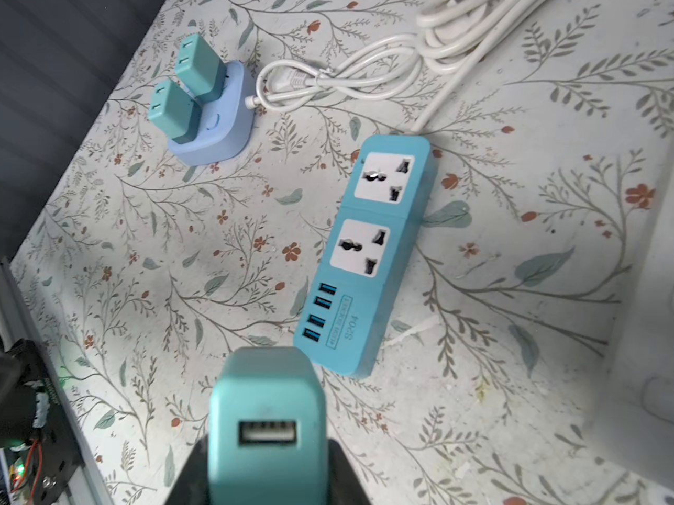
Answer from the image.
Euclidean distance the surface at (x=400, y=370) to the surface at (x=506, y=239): 10.2 centimeters
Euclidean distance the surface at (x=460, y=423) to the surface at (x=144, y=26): 68.8 centimeters
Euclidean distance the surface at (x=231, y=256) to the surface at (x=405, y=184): 17.1 centimeters
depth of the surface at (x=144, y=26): 55.3 centimeters
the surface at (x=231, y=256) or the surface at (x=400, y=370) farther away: The surface at (x=231, y=256)
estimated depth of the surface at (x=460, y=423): 22.2 centimeters
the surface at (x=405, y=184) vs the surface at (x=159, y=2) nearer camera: The surface at (x=405, y=184)
